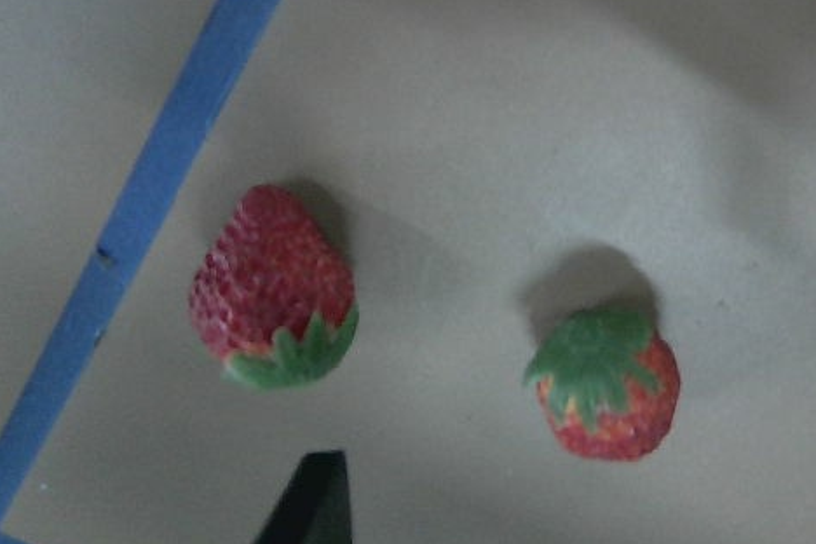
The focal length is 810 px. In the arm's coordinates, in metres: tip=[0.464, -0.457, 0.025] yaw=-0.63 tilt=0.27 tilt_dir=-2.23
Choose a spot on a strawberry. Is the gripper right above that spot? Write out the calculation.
Strawberry: at (272, 307)
Spot straight below the gripper: (589, 451)
Gap right in the image ≈ -0.060 m
Gap up in the image ≈ 0.036 m
Image right, in the arm's axes = (cos(yaw), sin(yaw)) = (cos(-0.63), sin(-0.63)) = (0.808, -0.589)
Image up, in the arm's axes = (-sin(yaw), cos(yaw)) = (0.589, 0.808)
Move = gap right × image right + gap up × image up = -0.060 × (0.808, -0.589) + 0.036 × (0.589, 0.808) = (-0.027, 0.064) m
Target = tip + move = (0.464, -0.457) + (-0.027, 0.064) = (0.437, -0.393) m
Distance to move = √((-0.027)² + 0.064²) = 0.069 m
Lined up (within 0.02 m)? 0.069 ≥ 0.02, so no
